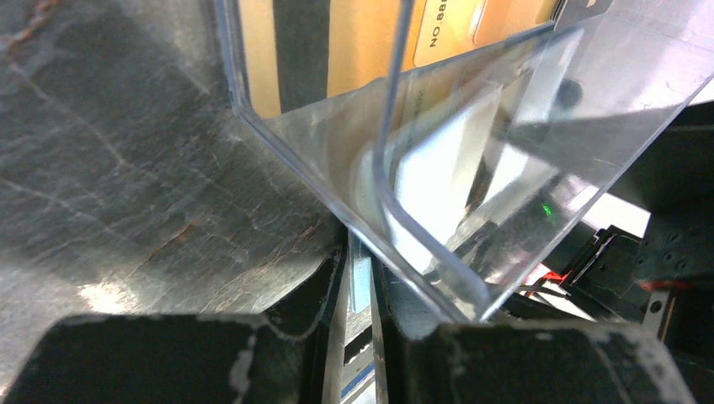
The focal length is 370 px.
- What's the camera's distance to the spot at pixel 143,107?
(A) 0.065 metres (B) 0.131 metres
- A
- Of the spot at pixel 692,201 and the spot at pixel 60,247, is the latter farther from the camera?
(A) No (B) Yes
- A
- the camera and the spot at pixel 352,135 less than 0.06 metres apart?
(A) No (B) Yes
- A
